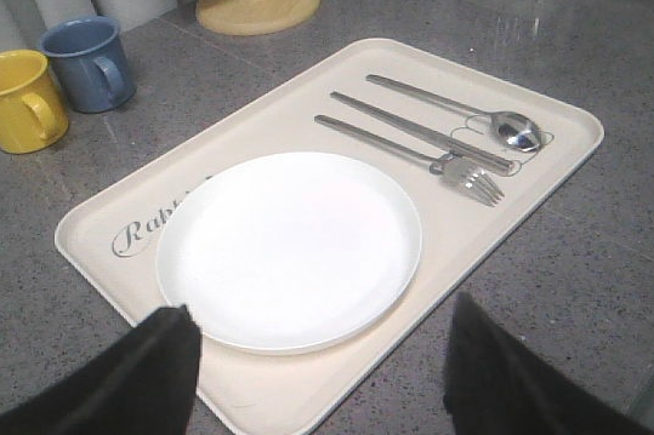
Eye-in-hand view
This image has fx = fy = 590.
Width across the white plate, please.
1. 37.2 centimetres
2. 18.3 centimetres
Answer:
2
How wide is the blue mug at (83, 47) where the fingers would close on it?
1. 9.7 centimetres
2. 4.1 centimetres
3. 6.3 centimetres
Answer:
3
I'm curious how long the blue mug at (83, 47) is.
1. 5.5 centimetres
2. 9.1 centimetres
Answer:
2
